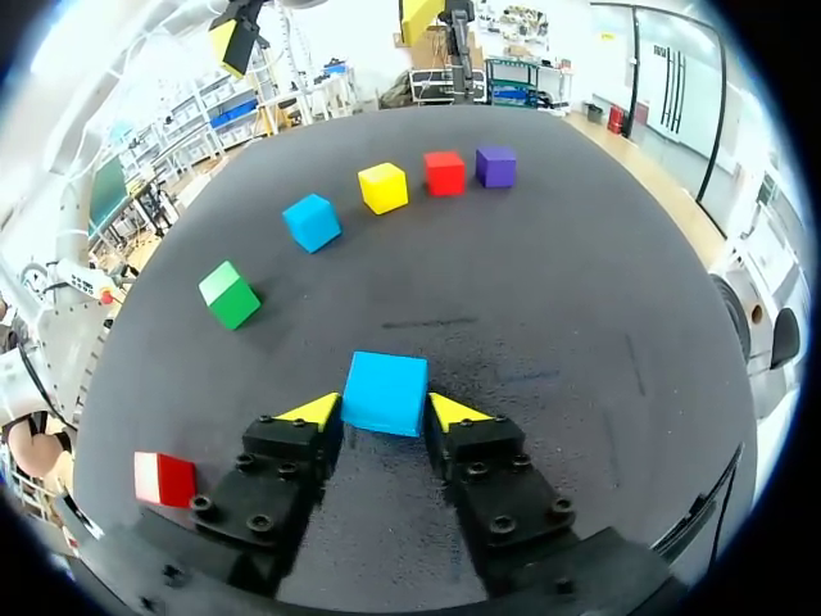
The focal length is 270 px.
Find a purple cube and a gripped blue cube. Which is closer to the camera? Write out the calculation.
Purple cube: at (494, 159), depth ≈ 20.5 cm
Gripped blue cube: at (386, 388), depth ≈ 10.3 cm
Comparison: 10.3 < 20.5
Answer: gripped blue cube
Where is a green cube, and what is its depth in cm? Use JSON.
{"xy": [228, 295], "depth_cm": 15.1}
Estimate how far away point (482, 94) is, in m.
2.577
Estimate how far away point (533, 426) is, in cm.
10.5
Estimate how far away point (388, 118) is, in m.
0.400
